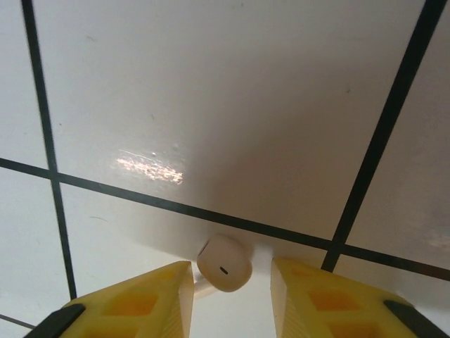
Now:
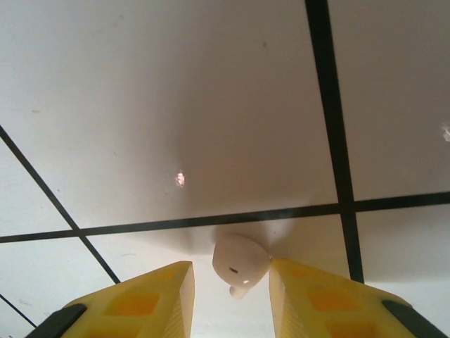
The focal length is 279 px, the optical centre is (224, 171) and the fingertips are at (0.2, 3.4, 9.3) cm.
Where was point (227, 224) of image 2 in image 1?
[221, 224]
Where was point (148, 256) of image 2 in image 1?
[121, 228]
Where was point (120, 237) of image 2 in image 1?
[100, 198]
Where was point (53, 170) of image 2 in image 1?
[68, 103]
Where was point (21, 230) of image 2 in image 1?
out of view
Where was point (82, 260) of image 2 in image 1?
[37, 206]
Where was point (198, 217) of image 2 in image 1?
[198, 207]
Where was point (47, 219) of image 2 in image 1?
[23, 147]
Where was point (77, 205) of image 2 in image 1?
[72, 147]
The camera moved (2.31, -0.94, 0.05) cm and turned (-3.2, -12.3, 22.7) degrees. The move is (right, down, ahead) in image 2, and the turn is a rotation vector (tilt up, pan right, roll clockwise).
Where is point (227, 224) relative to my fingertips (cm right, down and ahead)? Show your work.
In image 1: (221, 224)
Lens distortion: small
Without the rotation = (221, 224) rotated by (3.2, 12.3, -22.7) degrees = (298, 195)
Disparity in x = 298 − 227 = 71 px
Pixels from centre = 298 − 224 = 74 px
Depth = (focal length × move right − pixels from centre × move ahead) / disparity = (279 × 2.31 − 74 × 0.05) / 71 = (644.49 − 3.7) / 71 = 640.79 / 71 = 9.0 cm
Right of the camera = (x − centre x) × depth / focal length = (227 − 224) × 9.0 / 279 = 0.1 cm
Down from the camera = (y − centre y) × depth / focal length = (224 − 171) × 9.0 / 279 = 1.7 cm
From the fingertips = (right, down, depth) − fingertips = (0.1, 1.7, 9.0) − (0.2, 3.4, 9.3) = (-0.1, -1.7, -0.3) cm
Between the fingers? maybe
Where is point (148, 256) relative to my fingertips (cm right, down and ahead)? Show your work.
In image 1: (121, 228)
Lens distortion: small
Without the rotation = (121, 228) rotated by (3.2, 12.3, -22.7) degrees = (209, 232)
Disparity in x = 209 − 148 = 61 px
Pixels from centre = 209 − 224 = -15 px
Depth = (focal length × move right − pixels from centre × move ahead) / disparity = (279 × 2.31 − (-15) × 0.05) / 61 = (644.49 − (-0.75)) / 61 = 645.24 / 61 = 10.6 cm
Right of the camera = (x − centre x) × depth / focal length = (148 − 224) × 10.6 / 279 = -2.9 cm
Down from the camera = (y − centre y) × depth / focal length = (256 − 171) × 10.6 / 279 = 3.2 cm
From the fingertips = (right, down, depth) − fingertips = (-2.9, 3.2, 10.6) − (0.2, 3.4, 9.3) = (-3.1, -0.2, 1.3) cm
Between the fingers? maybe
